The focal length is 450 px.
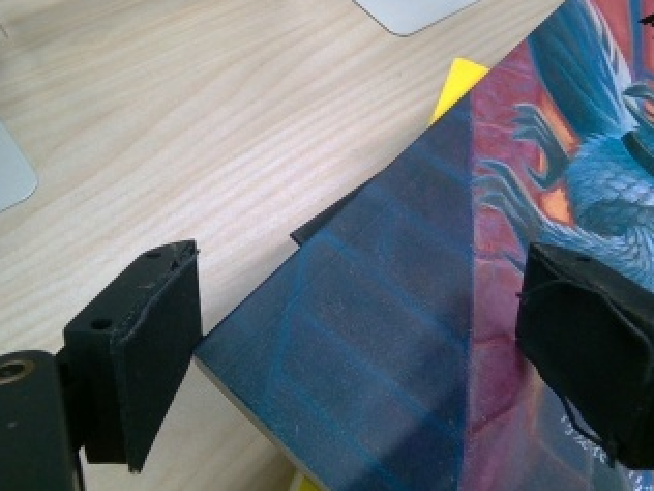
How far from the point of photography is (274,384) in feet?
0.27

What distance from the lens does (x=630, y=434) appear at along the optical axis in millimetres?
66

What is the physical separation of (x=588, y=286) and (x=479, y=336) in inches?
0.94

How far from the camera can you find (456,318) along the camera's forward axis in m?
0.09

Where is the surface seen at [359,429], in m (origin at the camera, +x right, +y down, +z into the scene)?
(0.006, 0.033, 0.081)

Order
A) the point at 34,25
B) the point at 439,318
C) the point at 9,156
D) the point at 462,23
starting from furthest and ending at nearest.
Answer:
the point at 462,23
the point at 34,25
the point at 9,156
the point at 439,318

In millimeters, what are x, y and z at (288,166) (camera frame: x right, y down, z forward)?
(-18, -36, 207)

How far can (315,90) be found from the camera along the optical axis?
9.10 inches

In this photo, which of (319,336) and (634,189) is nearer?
(319,336)

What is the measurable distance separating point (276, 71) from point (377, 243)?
0.539 ft

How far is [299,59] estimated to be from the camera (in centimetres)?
24.0

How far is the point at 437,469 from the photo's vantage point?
0.08 m

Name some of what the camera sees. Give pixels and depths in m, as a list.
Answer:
- book (400, 340): 0.089 m

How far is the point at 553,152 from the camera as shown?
0.14 m

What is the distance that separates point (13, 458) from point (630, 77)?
0.20 m

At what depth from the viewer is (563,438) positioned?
0.09 metres

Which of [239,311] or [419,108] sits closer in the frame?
[239,311]

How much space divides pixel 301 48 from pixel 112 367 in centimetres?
22.0
